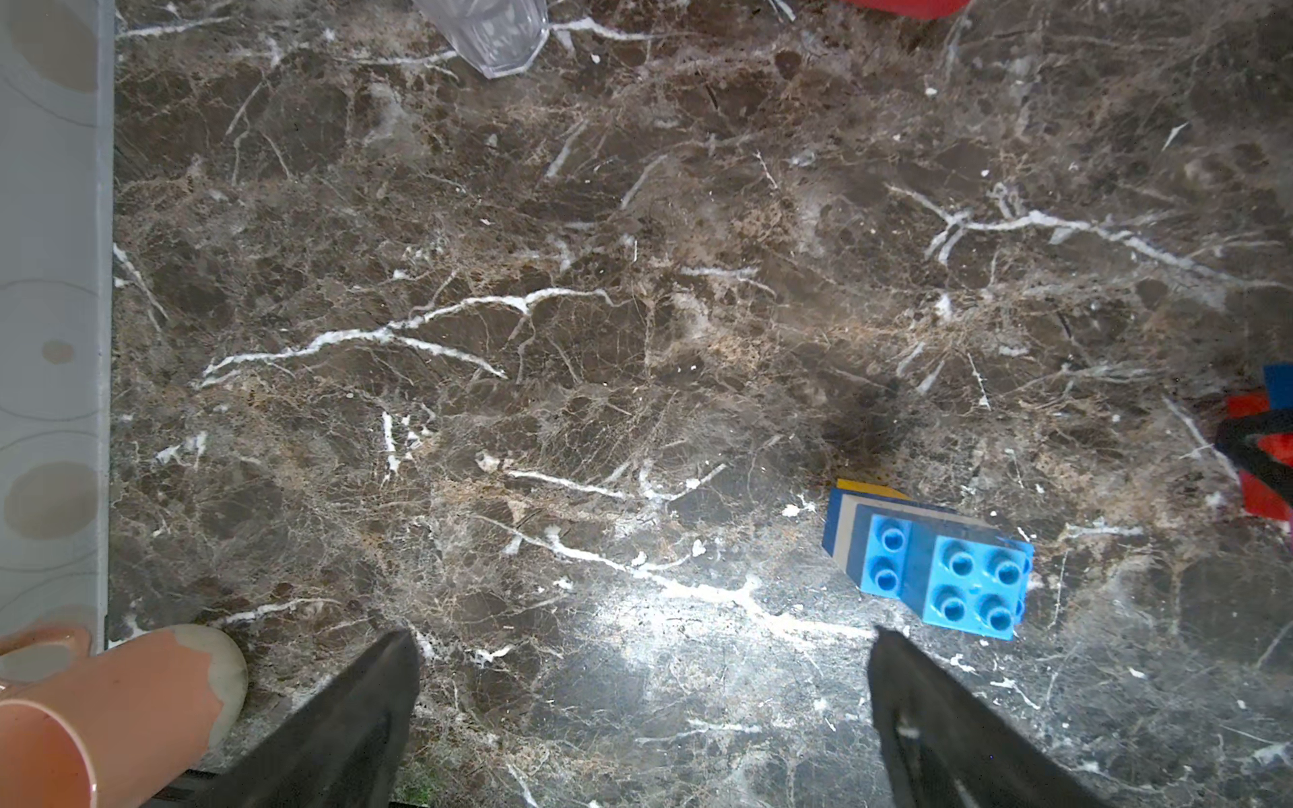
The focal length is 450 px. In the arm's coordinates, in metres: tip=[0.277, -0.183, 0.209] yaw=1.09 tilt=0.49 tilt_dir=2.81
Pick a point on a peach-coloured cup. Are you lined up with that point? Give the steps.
Peach-coloured cup: at (105, 728)
Spot straight below the gripper: (667, 492)
Offset right in the picture ~ -0.309 m
Offset up in the picture ~ -0.112 m
Picture right, in the arm's axes = (cos(yaw), sin(yaw)) = (cos(1.09), sin(1.09)) = (0.462, 0.887)
Picture up, in the arm's axes = (-sin(yaw), cos(yaw)) = (-0.887, 0.462)
Move = offset right * picture right + offset up * picture up = -0.309 * (0.462, 0.887) + (-0.112) * (-0.887, 0.462) = (-0.043, -0.326) m
Goal = tip + move = (0.277, -0.183) + (-0.043, -0.326) = (0.234, -0.509) m
Distance to move = sqrt((-0.043)**2 + (-0.326)**2) = 0.329 m
Lined up (within 0.02 m)? 0.329 >= 0.02, so no
